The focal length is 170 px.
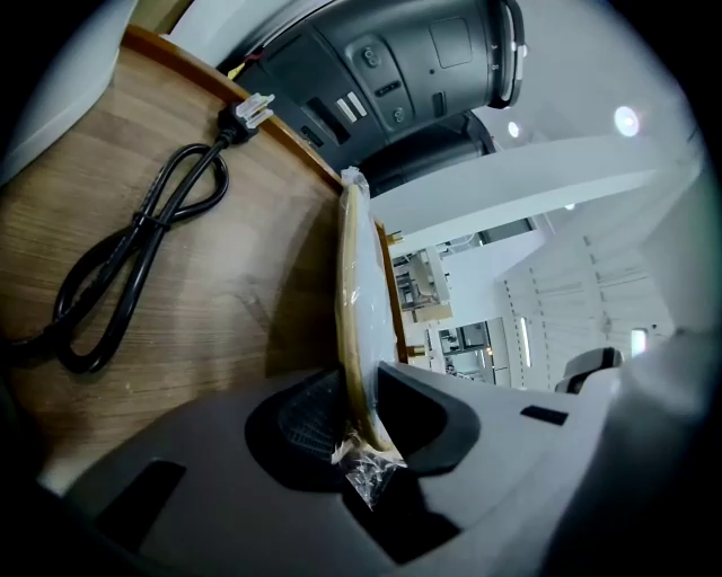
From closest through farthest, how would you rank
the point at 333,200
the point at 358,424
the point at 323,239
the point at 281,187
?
the point at 358,424 → the point at 281,187 → the point at 323,239 → the point at 333,200

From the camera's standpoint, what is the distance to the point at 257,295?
9.7 cm

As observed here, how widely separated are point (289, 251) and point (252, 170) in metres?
0.07

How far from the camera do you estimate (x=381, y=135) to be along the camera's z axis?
1.700 ft

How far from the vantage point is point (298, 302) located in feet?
0.41

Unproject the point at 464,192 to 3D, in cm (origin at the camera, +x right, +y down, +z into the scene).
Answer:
(39.0, -34.3, 52.7)

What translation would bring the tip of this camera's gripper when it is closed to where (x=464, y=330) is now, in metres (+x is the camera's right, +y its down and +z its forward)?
(2.677, 1.136, 3.749)

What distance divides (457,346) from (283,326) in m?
4.73

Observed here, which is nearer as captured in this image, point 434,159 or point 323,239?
point 323,239

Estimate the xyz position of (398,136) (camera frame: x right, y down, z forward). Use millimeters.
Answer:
(160, -594, 548)

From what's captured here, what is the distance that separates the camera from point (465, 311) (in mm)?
3492

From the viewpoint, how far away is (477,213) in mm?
511

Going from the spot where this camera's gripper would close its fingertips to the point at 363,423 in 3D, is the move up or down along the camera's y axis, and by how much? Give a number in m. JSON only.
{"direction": "down", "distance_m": 0.032}

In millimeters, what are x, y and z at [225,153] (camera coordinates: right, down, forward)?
(-92, -90, 81)

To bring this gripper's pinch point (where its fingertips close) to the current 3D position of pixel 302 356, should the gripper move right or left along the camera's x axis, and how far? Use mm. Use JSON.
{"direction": "left", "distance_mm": 49}

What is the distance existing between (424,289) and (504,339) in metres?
4.28

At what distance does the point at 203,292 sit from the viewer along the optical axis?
0.07 meters

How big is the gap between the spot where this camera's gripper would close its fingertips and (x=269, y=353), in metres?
0.07

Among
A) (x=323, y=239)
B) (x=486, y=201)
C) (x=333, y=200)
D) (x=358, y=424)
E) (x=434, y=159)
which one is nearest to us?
(x=358, y=424)

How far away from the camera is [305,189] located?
0.15 metres

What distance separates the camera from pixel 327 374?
0.09 metres

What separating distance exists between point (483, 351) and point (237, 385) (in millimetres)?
5057

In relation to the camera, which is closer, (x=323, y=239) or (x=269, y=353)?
(x=269, y=353)

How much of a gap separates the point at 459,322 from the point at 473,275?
1.13m

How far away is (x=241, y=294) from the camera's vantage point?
8.7cm

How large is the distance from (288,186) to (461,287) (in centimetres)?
413.3

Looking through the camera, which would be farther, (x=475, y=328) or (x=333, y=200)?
(x=475, y=328)
